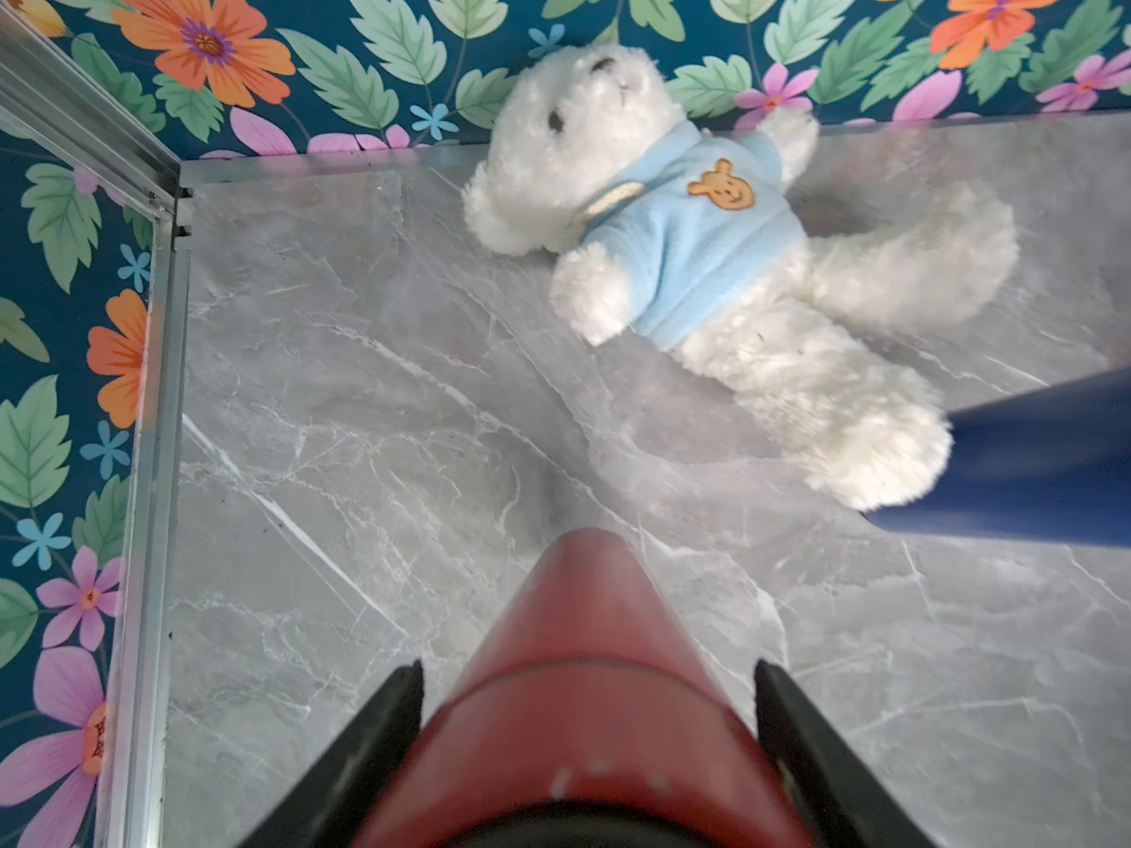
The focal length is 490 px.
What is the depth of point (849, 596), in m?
0.315
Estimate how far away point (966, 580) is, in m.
0.318
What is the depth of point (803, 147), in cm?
31.1
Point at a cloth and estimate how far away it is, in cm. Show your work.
Pixel: (705, 226)
Opposite edges: (639, 159), (745, 287)
Size in the image = √((745 − 639)² + (287 − 159)²) = 166 px
Actual size ≈ 8.6 cm
Distance from the camera = focal length × actual size / size in the image = 490 × 8.6 / 166 = 25.4 cm
